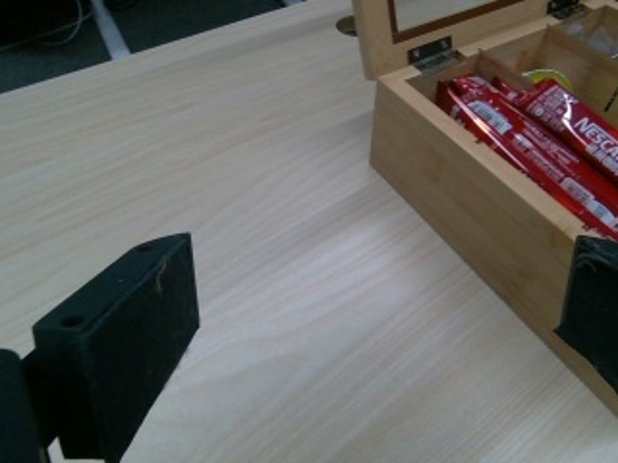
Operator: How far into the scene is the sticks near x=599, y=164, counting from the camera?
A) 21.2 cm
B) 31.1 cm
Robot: A
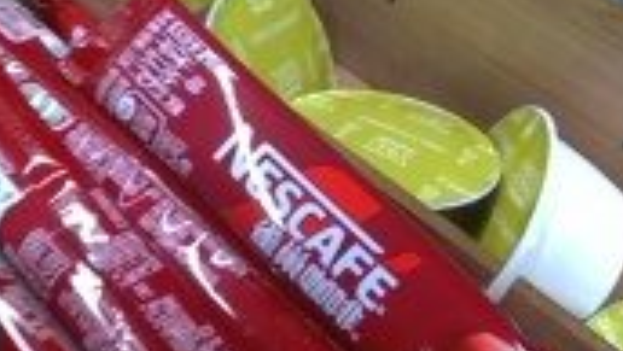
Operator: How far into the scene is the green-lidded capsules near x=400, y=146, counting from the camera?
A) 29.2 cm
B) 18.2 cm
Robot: B
